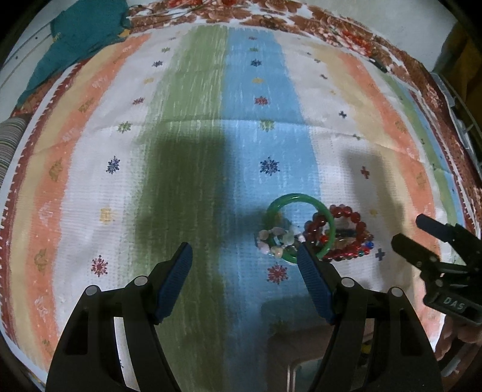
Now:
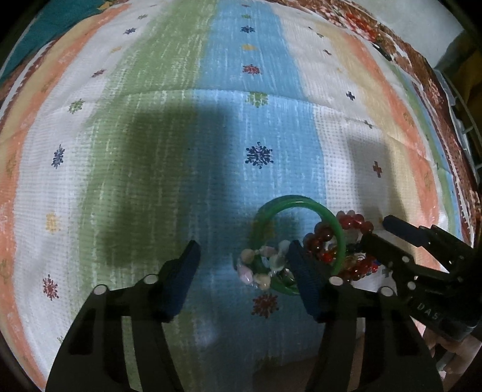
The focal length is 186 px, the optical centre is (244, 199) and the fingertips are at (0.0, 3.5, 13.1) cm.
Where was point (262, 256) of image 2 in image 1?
[274, 235]
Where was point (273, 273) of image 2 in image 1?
[285, 246]
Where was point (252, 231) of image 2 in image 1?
[266, 218]
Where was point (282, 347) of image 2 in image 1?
[292, 313]
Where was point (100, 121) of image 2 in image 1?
[150, 140]
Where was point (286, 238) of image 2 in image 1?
[291, 224]
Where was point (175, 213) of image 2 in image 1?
[212, 205]
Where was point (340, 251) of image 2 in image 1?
[331, 233]
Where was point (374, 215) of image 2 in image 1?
[363, 208]
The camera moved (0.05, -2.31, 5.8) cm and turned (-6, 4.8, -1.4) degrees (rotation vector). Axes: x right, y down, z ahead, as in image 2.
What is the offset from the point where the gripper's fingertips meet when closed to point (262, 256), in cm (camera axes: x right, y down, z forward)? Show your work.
Same point in image 1: (274, 235)
Lens distortion: small
Corrected for the turn = (274, 235) rotated by (6, -4.8, 1.4) degrees = (257, 215)
Parallax in y = 215 − 256 = -41 px
Pixels from centre = 215 − 199 = 16 px
Depth = (focal length × move down − pixels from centre × move ahead) ÷ parallax = (186 × (-2.31) − 16 × 5.8) ÷ (-41) = (-429.66 − 92.8) ÷ (-41) = -522.46 ÷ (-41) = 12.7 cm
Right of the camera ≈ 1.3 cm
Down from the camera ≈ 4.1 cm
Offset = (right, down, depth) − fingertips = (1.3, 4.1, 12.7) − (0.0, 3.5, 13.1) = (1.3, 0.6, -0.4) cm
Between the fingers? yes
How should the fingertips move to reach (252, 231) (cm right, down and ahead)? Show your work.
Same point in image 1: (266, 218)
Lens distortion: small
Corrected for the turn = (266, 218) rotated by (6, -4.8, 1.4) degrees = (250, 199)
Parallax in y = 199 − 231 = -32 px
Pixels from centre = 199 − 199 = 0 px
Depth = (focal length × move down − pixels from centre × move ahead) ÷ parallax = (186 × (-2.31) − 0 × 5.8) ÷ (-32) = (-429.66 − 0) ÷ (-32) = -429.66 ÷ (-32) = 13.4 cm
Right of the camera = (x − centre x) × depth ÷ focal length = (252 − 244) × 13.4 ÷ 186 = 0.6 cm
Down from the camera = (y − centre y) × depth ÷ focal length = (231 − 199) × 13.4 ÷ 186 = 2.3 cm
Offset = (right, down, depth) − fingertips = (0.6, 2.3, 13.4) − (0.0, 3.5, 13.1) = (0.6, -1.2, 0.3) cm
Between the fingers? maybe
